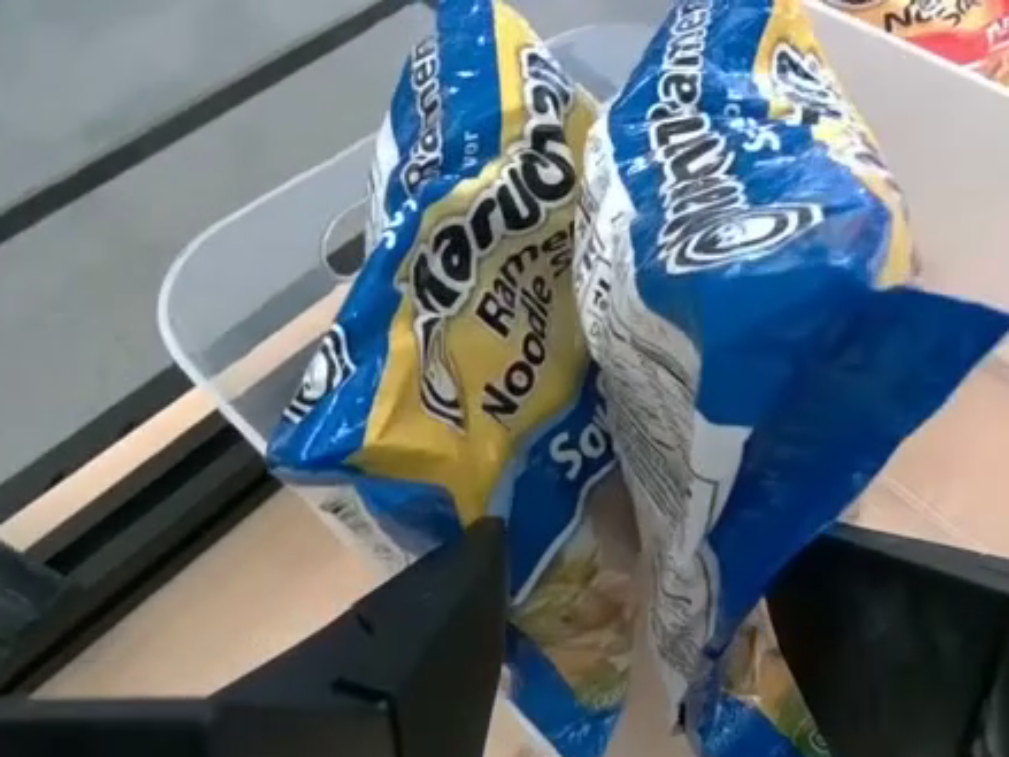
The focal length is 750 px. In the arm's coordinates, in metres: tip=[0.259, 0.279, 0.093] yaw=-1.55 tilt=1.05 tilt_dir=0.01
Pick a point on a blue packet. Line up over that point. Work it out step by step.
Blue packet: at (741, 343)
Spot straight below the gripper: (631, 551)
Error right in the picture ≈ 0.007 m
Error up in the picture ≈ -0.006 m (measured parallel to the ground, though from here the point appears above the landing spot)
Picture right, in the arm's axes = (cos(yaw), sin(yaw)) = (cos(-1.55), sin(-1.55)) = (0.021, -1.000)
Picture up, in the arm's axes = (-sin(yaw), cos(yaw)) = (1.000, 0.021)
Move = error right × picture right + error up × picture up = 0.007 × (0.021, -1.000) + (-0.006) × (1.000, 0.021) = (-0.006, -0.007) m
New position = tip + move = (0.259, 0.279) + (-0.006, -0.007) = (0.253, 0.272) m
Length of the move = √((-0.006)² + (-0.007)²) = 0.009 m
Already lined up (within 0.02 m)? 0.009 < 0.02, so yes
